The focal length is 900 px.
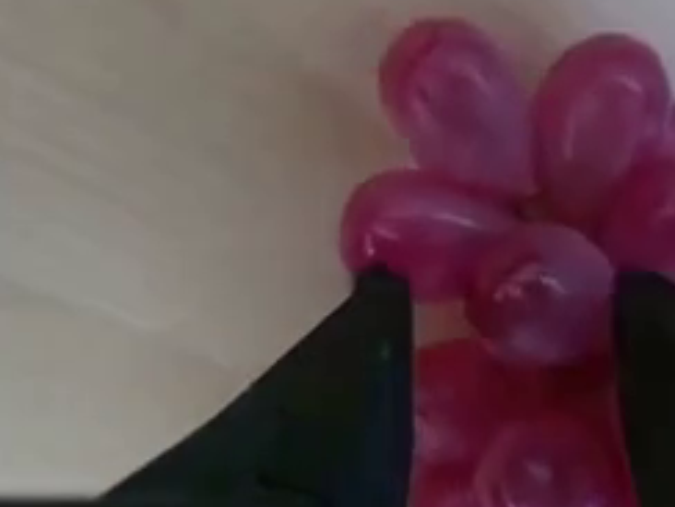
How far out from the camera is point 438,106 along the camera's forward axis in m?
0.104

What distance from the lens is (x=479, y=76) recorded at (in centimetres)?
10.3

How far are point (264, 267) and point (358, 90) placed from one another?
29mm

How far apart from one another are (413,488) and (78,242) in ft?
0.184

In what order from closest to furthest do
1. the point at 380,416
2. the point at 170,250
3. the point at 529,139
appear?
1. the point at 380,416
2. the point at 529,139
3. the point at 170,250

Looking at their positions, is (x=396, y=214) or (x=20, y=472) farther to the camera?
(x=20, y=472)

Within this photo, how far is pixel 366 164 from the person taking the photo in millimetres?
125

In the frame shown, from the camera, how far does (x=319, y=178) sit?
12.5 cm

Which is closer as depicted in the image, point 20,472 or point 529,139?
point 529,139

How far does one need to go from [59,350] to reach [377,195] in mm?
57

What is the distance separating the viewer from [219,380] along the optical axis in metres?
0.139

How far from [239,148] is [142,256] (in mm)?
21

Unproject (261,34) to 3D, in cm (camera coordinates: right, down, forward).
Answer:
(-1.0, -2.8, 11.4)

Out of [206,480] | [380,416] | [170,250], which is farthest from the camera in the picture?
[170,250]

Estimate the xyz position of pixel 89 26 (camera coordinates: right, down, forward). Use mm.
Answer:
(-30, -28, 111)

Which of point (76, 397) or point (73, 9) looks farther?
point (76, 397)

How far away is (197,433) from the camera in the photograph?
0.069 m

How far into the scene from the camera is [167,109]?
0.385 feet

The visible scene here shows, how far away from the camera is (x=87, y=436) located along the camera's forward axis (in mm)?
140

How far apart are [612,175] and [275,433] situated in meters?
0.058

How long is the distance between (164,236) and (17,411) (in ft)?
0.116

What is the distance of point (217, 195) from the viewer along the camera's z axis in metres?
0.124

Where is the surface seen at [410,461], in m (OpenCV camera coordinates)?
(0.009, 0.026, 0.113)
